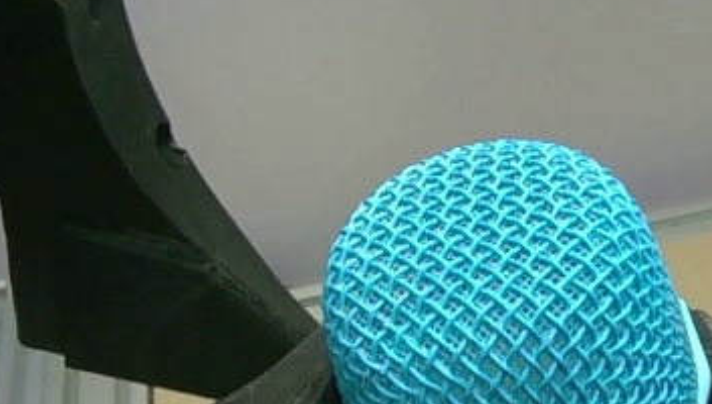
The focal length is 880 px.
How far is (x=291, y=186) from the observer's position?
598 mm

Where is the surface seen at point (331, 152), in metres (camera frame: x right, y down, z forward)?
(-0.013, -0.032, 0.583)

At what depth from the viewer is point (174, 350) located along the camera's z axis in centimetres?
18.6

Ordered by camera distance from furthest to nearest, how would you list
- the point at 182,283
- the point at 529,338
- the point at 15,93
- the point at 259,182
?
the point at 259,182, the point at 182,283, the point at 15,93, the point at 529,338

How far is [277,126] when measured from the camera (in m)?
0.563

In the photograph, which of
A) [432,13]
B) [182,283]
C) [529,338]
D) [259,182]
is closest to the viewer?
[529,338]

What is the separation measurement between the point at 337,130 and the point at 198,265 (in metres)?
0.410

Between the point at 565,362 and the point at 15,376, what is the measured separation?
543 millimetres

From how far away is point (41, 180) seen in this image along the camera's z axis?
0.513 feet

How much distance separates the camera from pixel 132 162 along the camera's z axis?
15.2 centimetres

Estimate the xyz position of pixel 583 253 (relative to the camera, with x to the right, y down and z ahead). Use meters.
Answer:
(0.025, 0.006, 0.095)

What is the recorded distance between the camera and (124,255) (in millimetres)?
165

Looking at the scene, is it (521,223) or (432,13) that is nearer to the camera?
(521,223)

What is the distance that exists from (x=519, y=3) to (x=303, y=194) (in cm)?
19.3

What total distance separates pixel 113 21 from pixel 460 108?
43.9 cm

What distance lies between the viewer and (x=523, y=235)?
0.316ft

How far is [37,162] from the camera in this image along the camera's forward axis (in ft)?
0.503

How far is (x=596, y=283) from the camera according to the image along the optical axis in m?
0.093

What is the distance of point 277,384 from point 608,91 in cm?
50.9

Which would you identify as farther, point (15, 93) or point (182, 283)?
point (182, 283)

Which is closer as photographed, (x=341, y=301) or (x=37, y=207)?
(x=341, y=301)

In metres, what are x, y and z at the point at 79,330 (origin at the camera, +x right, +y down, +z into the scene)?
(-0.053, 0.025, 0.187)

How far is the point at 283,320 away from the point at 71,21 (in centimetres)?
6.9
